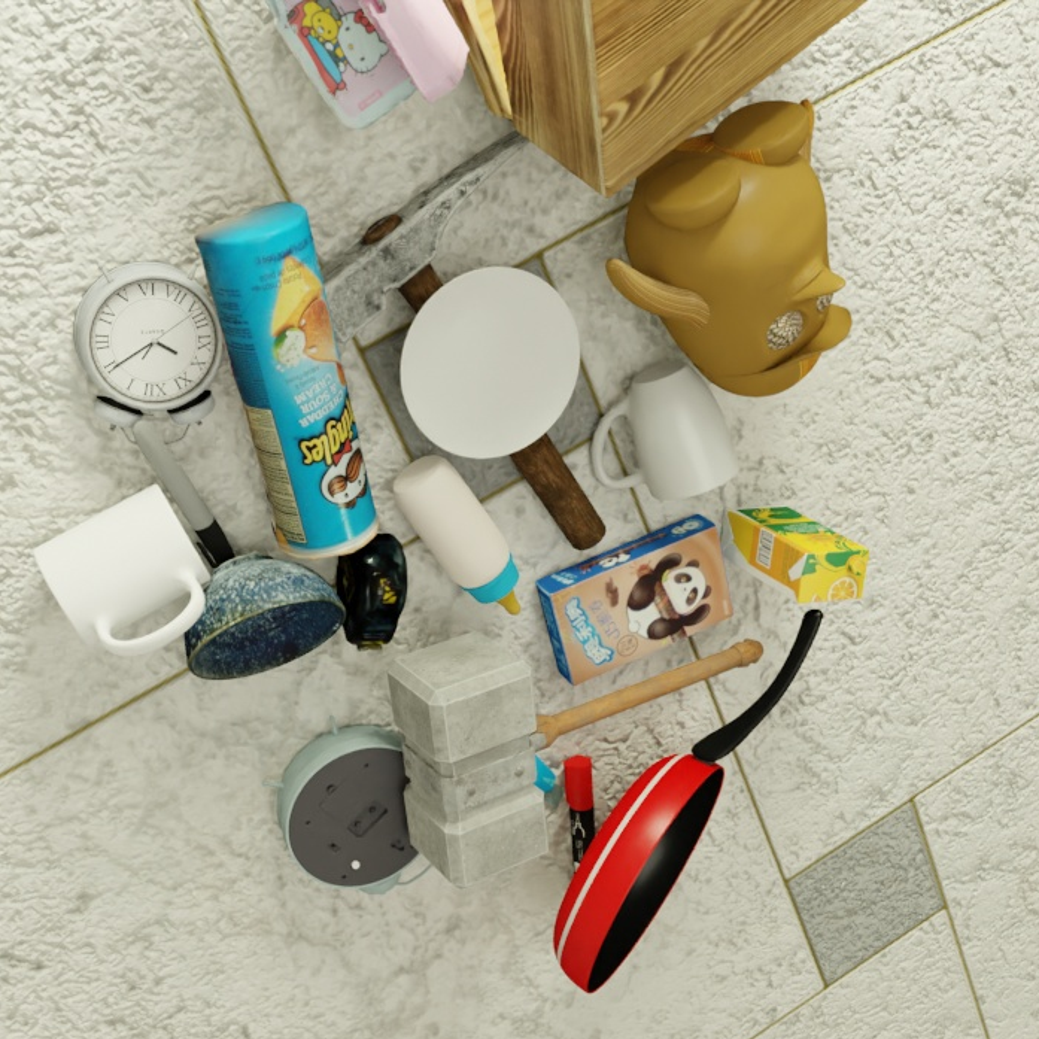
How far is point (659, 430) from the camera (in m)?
1.001
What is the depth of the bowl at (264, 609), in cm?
95.3
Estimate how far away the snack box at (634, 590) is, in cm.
109.2
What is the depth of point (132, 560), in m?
0.860
